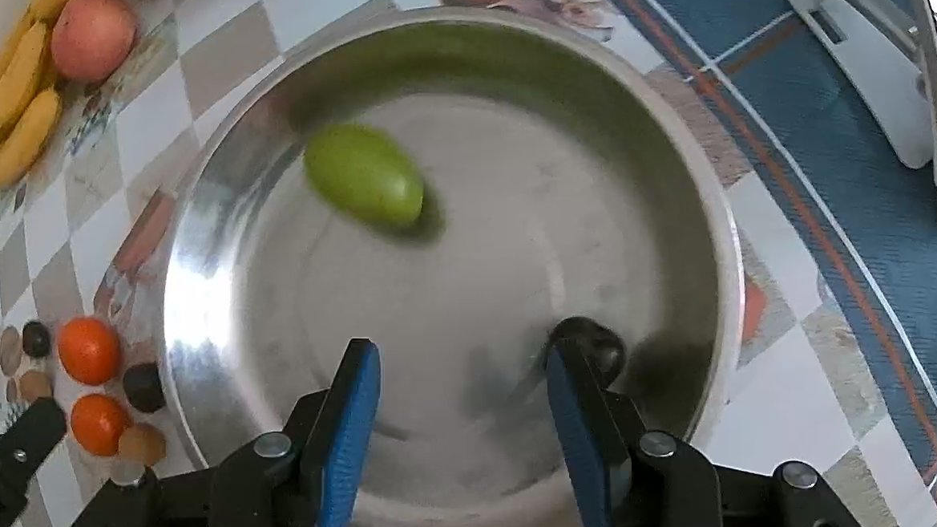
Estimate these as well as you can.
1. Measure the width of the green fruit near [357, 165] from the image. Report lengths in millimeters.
Approximately 36 mm
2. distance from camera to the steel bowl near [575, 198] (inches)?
Approximately 7.6 in
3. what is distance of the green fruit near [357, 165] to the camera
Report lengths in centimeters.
Approximately 18.9 cm
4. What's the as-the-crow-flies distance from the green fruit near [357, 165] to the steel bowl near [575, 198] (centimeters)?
Approximately 8.7 cm
